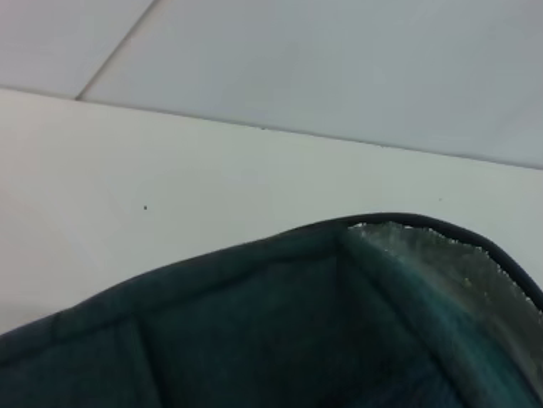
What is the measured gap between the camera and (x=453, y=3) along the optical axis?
1.739 ft

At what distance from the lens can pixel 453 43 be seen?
0.573 meters

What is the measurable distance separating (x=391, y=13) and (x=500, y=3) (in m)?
0.082

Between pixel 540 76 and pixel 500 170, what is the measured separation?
14.4cm

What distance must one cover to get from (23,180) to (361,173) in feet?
0.905

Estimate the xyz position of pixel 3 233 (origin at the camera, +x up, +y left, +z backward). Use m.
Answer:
(-0.013, 0.120, -0.398)

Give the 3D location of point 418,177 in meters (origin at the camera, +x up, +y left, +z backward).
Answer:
(0.021, -0.116, -0.682)

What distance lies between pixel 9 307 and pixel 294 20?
0.222m

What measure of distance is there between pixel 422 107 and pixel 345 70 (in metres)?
0.106

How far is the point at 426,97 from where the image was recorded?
2.055 ft

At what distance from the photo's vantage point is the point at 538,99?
698mm

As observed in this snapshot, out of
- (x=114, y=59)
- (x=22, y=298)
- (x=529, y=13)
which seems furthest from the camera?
(x=529, y=13)

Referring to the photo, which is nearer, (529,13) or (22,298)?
(22,298)

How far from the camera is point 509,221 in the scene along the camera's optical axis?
74.6 cm

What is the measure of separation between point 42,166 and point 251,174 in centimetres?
14.7

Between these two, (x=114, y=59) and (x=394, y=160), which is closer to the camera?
(x=114, y=59)

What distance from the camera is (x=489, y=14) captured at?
0.556 m

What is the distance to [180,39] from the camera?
0.467 meters

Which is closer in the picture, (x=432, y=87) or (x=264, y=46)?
(x=264, y=46)

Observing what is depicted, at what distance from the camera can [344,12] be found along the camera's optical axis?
497mm

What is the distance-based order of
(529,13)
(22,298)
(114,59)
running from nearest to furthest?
(22,298) → (114,59) → (529,13)

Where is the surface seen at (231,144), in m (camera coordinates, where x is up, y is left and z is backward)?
(0.037, 0.025, -0.547)

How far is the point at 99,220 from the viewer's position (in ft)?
1.443
